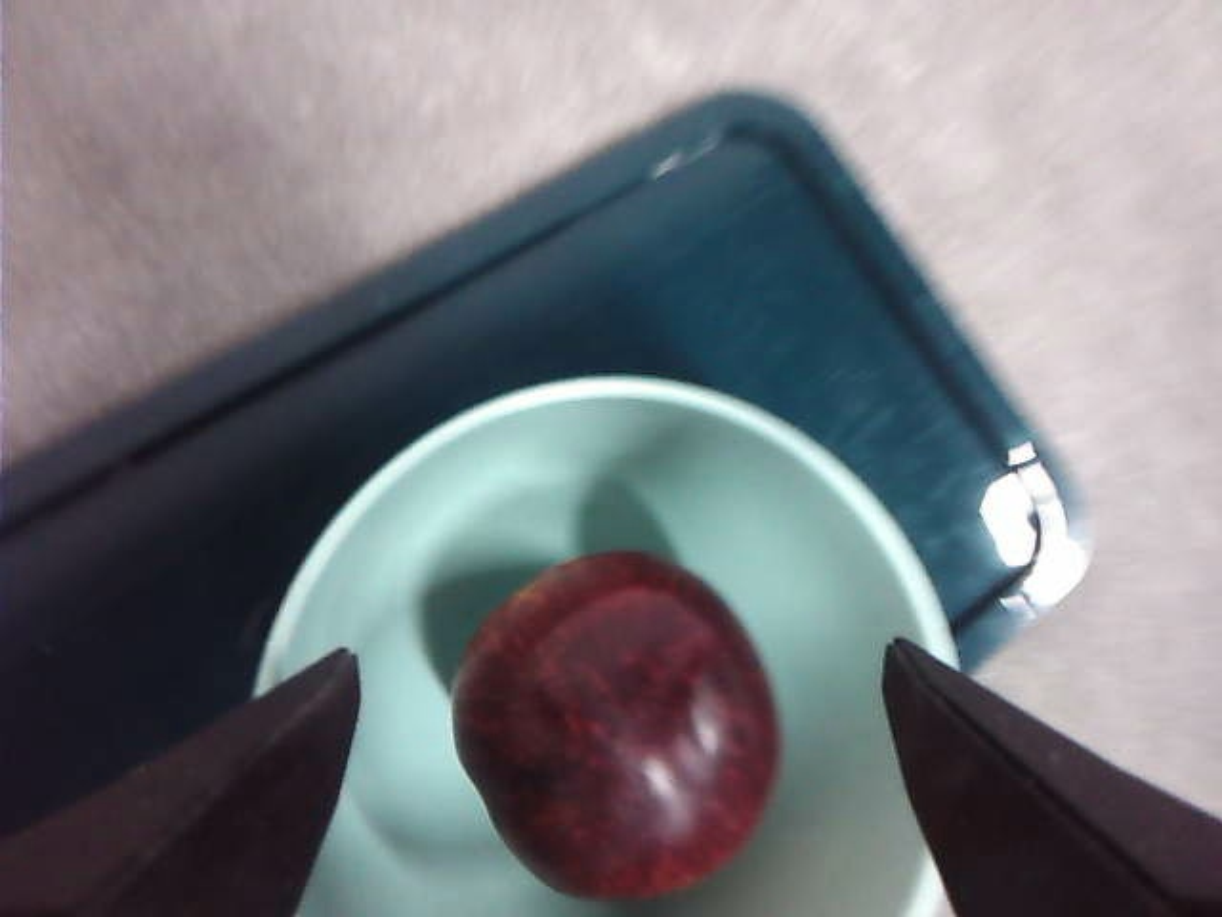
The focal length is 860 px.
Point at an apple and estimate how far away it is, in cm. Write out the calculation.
Location: (617, 740)
Edges: (540, 575), (697, 879)
Size in pixels = √((697 − 540)² + (879 − 575)²) = 342 px
Physical size ≈ 6.0 cm
Distance from the camera = focal length × physical size ÷ size in pixels = 860 × 6.0 ÷ 342 = 15.1 cm
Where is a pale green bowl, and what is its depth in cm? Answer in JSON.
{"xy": [554, 472], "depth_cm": 19.7}
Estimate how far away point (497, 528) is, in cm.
20.0
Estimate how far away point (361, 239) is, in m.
0.212
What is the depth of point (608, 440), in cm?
18.7
